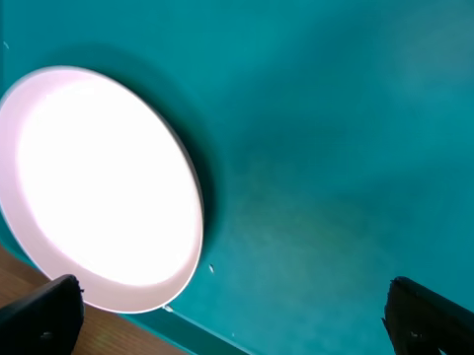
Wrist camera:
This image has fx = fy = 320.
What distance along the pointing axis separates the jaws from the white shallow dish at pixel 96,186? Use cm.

15.0

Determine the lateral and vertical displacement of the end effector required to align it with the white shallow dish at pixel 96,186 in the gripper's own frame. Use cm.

left 10.7 and down 4.0

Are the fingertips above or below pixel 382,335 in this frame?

above

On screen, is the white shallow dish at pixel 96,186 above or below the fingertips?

above

